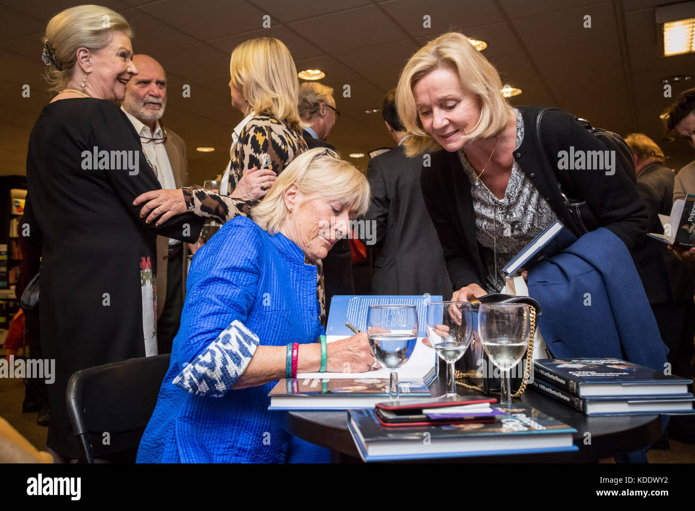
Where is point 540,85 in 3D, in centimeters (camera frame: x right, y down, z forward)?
(216, -189, 620)

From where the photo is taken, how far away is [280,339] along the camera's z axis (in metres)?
1.18

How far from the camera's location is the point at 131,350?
166 cm

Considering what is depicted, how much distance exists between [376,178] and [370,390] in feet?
4.98

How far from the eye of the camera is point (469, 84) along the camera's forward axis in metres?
1.51

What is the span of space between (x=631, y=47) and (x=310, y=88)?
11.6 ft

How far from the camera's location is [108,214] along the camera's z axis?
166cm

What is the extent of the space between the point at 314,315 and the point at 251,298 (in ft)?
0.72

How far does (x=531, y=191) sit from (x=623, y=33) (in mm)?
4088

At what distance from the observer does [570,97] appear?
21.6 ft

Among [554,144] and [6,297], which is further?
[6,297]

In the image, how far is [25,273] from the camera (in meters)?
2.95

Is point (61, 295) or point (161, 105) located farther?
point (161, 105)

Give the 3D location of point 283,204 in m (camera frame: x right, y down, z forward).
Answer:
(-0.16, -0.12, 1.36)

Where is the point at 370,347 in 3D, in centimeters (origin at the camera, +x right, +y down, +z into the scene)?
(4, 18, 108)

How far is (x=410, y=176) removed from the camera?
2307 mm

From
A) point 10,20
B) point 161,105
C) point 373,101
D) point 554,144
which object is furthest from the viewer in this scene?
point 373,101

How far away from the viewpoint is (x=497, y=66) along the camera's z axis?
5.60 metres

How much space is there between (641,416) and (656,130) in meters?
8.74

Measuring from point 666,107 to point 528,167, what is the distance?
667 cm

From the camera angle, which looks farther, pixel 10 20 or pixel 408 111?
pixel 10 20

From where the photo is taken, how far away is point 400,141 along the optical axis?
2.58 metres

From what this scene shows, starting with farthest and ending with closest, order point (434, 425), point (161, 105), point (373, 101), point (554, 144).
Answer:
point (373, 101) → point (161, 105) → point (554, 144) → point (434, 425)
